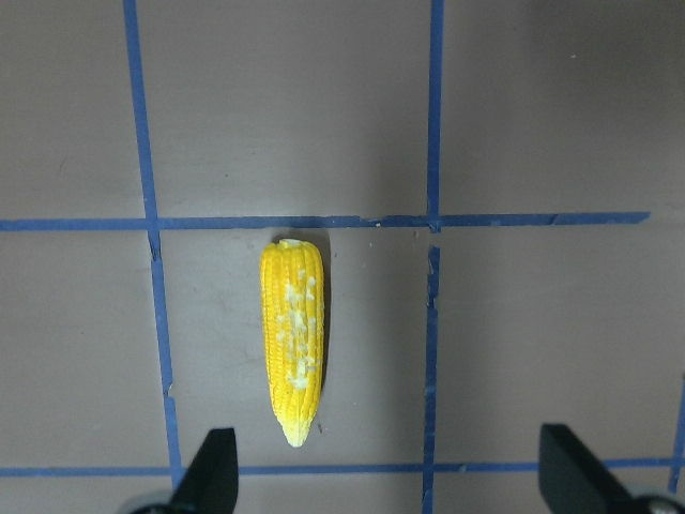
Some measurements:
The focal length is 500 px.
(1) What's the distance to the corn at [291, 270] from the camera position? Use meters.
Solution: 0.39m, roughly.
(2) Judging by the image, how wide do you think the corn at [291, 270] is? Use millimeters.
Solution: Close to 47mm.
